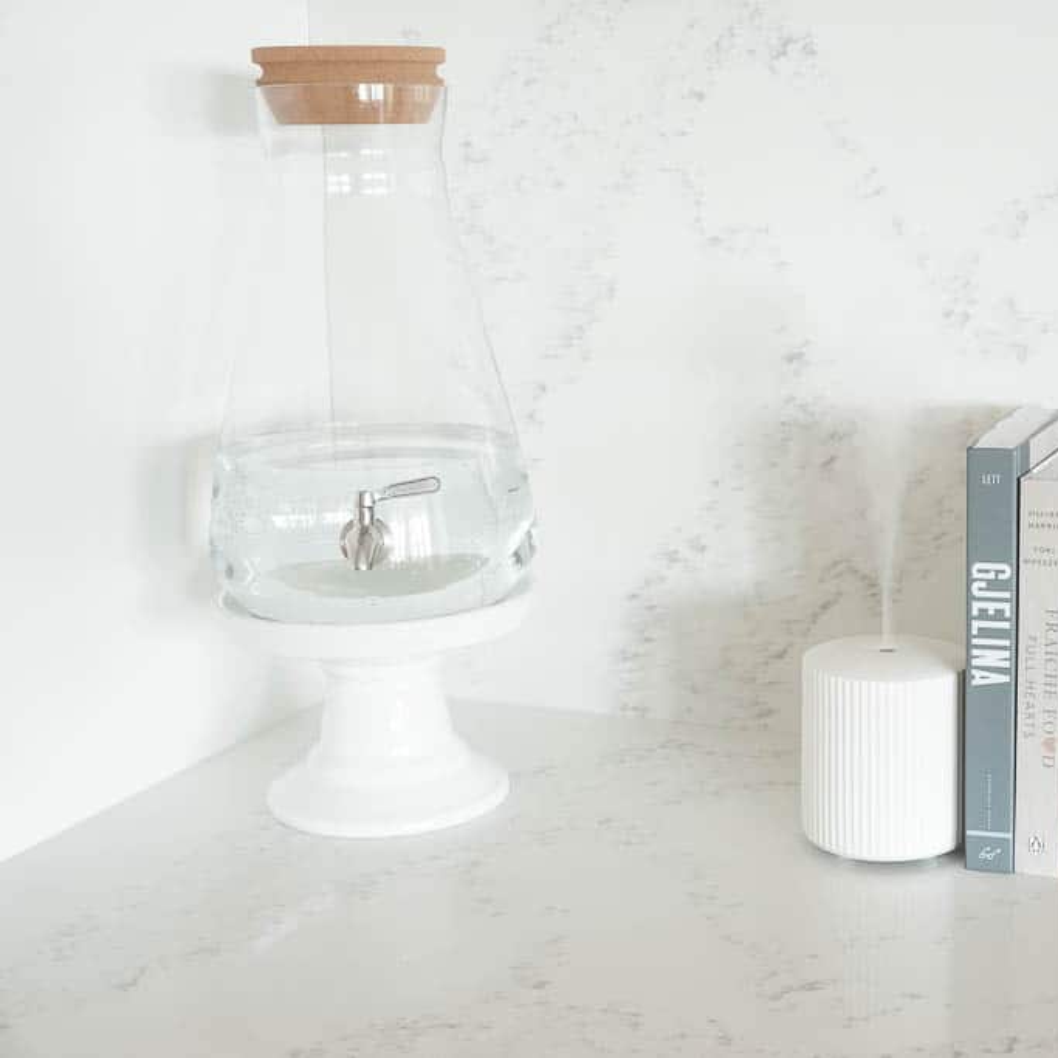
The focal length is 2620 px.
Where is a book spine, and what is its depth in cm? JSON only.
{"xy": [990, 659], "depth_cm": 164.0}
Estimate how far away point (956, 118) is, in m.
1.761
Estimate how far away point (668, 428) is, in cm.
189.2
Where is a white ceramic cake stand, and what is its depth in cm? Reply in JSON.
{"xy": [383, 725], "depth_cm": 176.5}
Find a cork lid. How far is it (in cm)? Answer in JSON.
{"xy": [349, 82], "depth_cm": 169.3}
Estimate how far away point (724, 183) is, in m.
1.835
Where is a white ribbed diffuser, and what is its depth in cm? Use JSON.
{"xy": [882, 747], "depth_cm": 164.7}
